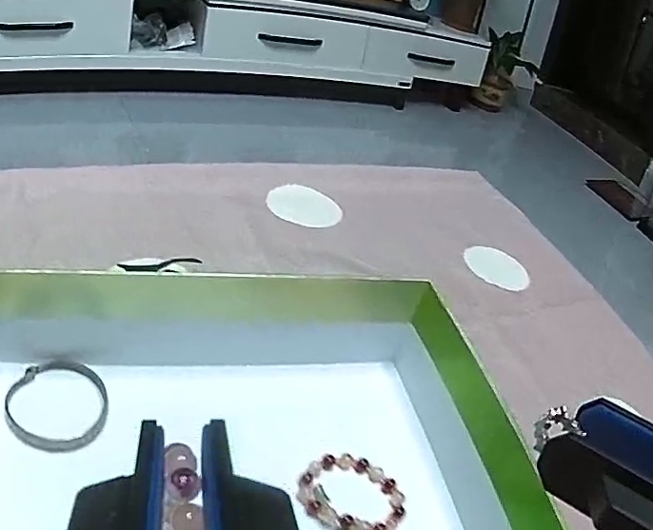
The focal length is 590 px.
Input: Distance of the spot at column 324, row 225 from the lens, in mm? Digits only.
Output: 534
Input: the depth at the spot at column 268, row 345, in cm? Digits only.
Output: 35.8
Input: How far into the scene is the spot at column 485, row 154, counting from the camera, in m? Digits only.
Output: 2.142
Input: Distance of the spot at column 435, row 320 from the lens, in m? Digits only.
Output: 0.357
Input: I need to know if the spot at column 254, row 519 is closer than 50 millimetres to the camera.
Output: no
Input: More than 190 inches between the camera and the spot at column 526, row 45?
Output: no
